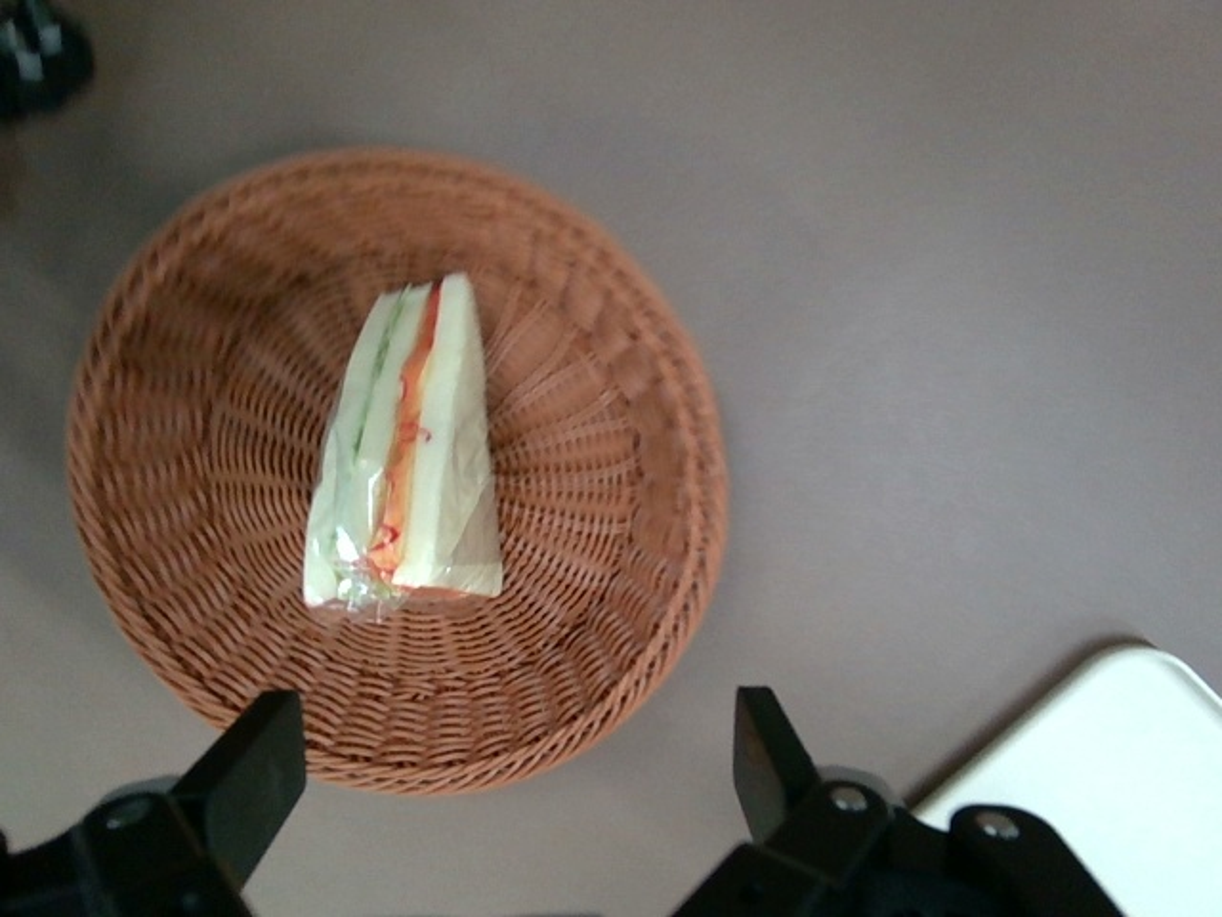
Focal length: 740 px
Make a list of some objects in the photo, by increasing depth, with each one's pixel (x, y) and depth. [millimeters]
wrapped sandwich: [403, 507], 266 mm
brown wicker basket: [210, 369], 356 mm
white tray: [1123, 757], 398 mm

